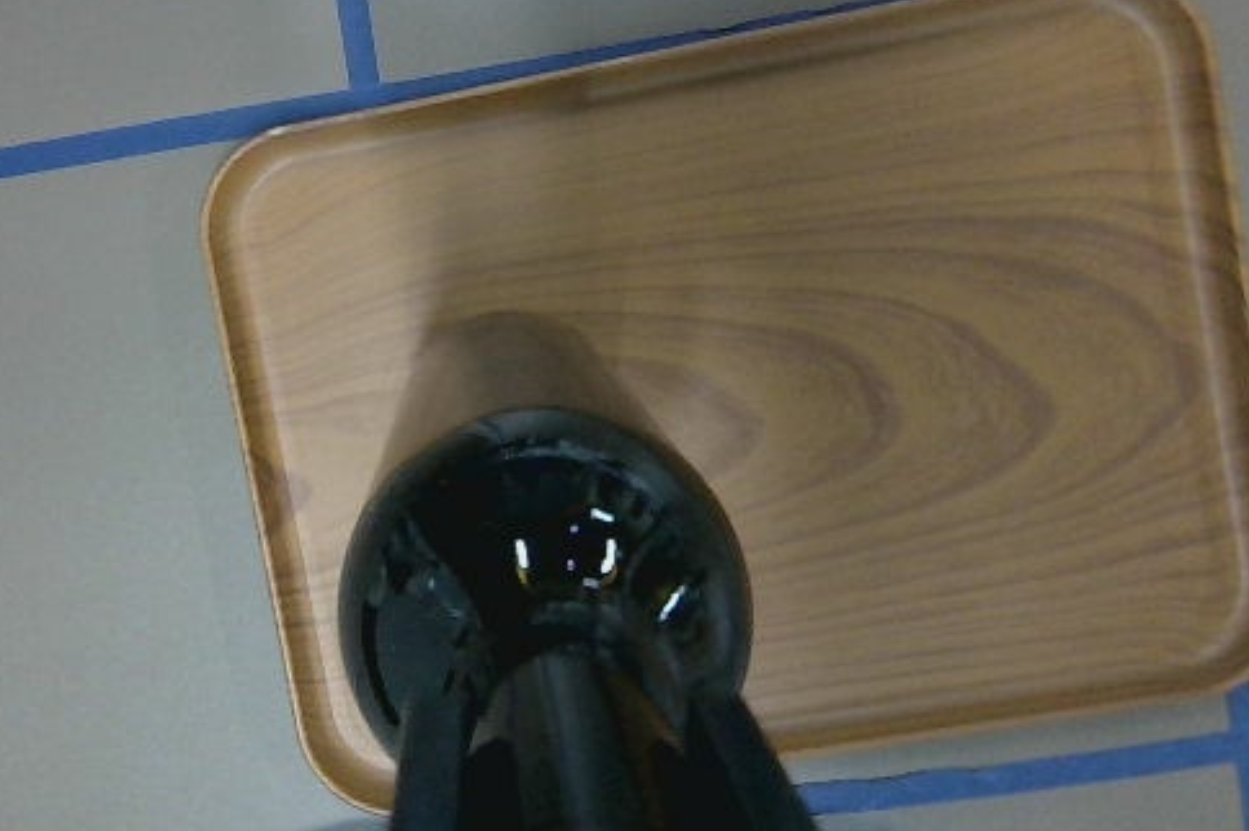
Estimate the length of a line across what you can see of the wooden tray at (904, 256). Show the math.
Physical size ≈ 22.4 cm
Edges: (689, 46), (819, 744)
Apparent size = √((819 - 689)² + (744 - 46)²) = 710 px
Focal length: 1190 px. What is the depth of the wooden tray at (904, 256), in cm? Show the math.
Distance = focal length × physical size / apparent size = 1190 × 22.4 / 710 = 37.5 cm
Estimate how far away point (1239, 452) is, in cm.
36.5
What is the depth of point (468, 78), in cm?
38.0
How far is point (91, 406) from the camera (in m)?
0.40
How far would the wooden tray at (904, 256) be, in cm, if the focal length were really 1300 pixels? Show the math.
Distance = focal length × physical size / apparent size = 1300 × 22.4 / 710 = 41.0 cm
